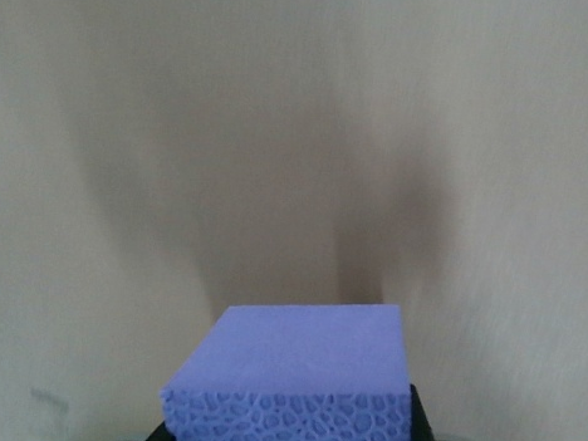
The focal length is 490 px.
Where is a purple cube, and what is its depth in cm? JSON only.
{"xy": [287, 411], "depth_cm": 11.4}
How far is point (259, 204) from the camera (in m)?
0.195
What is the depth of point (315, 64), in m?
0.180
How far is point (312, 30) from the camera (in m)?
0.177
